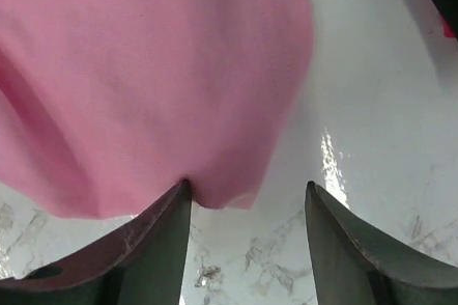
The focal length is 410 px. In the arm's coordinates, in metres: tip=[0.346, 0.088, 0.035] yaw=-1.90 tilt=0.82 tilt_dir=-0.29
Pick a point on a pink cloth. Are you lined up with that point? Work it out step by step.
Pink cloth: at (116, 33)
Spot straight below the gripper: (249, 184)
Error right in the image ~ -0.053 m
Error up in the image ~ 0.063 m
Image right, in the arm's axes = (cos(yaw), sin(yaw)) = (cos(-1.90), sin(-1.90)) = (-0.323, -0.946)
Image up, in the arm's axes = (-sin(yaw), cos(yaw)) = (0.946, -0.323)
Move = error right * image right + error up * image up = -0.053 * (-0.323, -0.946) + 0.063 * (0.946, -0.323) = (0.077, 0.030) m
Target = tip + move = (0.346, 0.088) + (0.077, 0.030) = (0.423, 0.118) m
Distance to move = sqrt(0.077**2 + 0.030**2) = 0.083 m
Lined up (within 0.02 m)? 0.083 >= 0.02, so no
